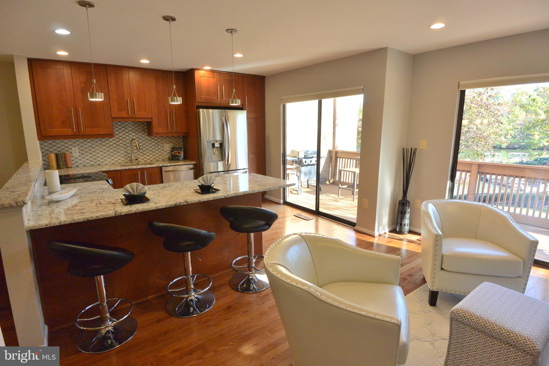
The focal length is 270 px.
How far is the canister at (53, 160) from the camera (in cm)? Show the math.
Opposite edges: (51, 153), (53, 169)
Actual span ≈ 24.0 cm
Apparent span = √((53 - 51)² + (169 - 153)²) = 16 px
Depth = focal length × actual span / apparent span = 270 × 24.0 / 16 = 405.0 cm
